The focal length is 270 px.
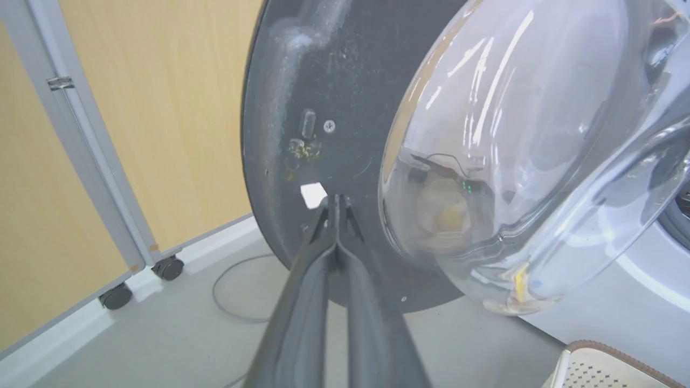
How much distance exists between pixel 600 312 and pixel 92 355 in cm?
102.6

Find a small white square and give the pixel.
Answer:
[312,194]

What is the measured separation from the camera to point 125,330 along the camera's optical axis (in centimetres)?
58.9

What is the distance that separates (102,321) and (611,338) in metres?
1.091

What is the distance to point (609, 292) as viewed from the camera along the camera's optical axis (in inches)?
17.08

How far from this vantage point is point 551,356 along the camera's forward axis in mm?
523

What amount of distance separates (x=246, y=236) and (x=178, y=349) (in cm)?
36.1

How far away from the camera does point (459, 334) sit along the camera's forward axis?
0.577m

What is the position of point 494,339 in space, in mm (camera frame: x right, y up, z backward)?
(335, -333, -562)

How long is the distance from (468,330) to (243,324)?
0.512 meters

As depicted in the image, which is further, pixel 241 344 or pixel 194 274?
pixel 194 274

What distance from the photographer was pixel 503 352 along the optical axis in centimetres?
53.8

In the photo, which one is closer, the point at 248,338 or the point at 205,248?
the point at 248,338

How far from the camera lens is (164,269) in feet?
2.279

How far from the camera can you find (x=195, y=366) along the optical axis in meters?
0.525

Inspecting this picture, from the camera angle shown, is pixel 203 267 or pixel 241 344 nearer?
pixel 241 344

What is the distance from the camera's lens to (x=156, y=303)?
65.2 cm

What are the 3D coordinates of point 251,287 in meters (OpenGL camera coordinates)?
(-0.237, -0.263, -0.691)
